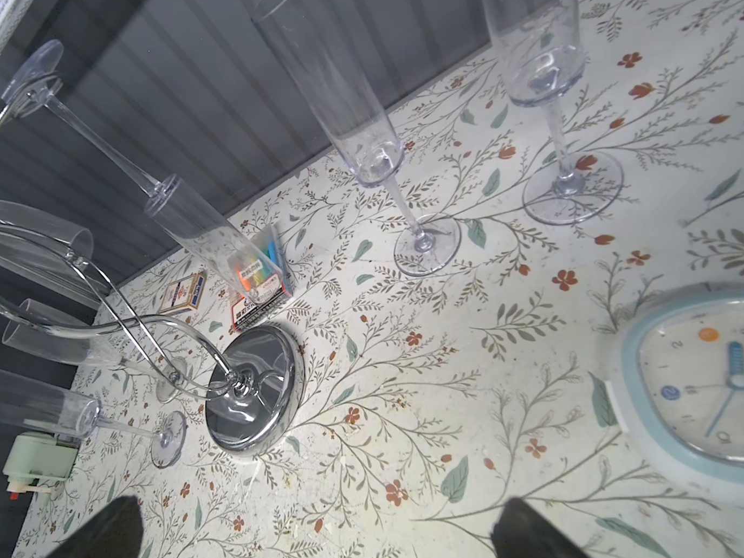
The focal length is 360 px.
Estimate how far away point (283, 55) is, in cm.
22.7
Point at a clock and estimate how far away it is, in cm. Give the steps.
Pixel: (733, 382)
Edges: (731, 291), (731, 503)
Apparent size = 503 - 291 = 212 px
Actual size ≈ 10.3 cm
Distance = focal length × actual size / apparent size = 360 × 10.3 / 212 = 17.5 cm
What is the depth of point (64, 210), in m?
0.729
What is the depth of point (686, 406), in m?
0.192
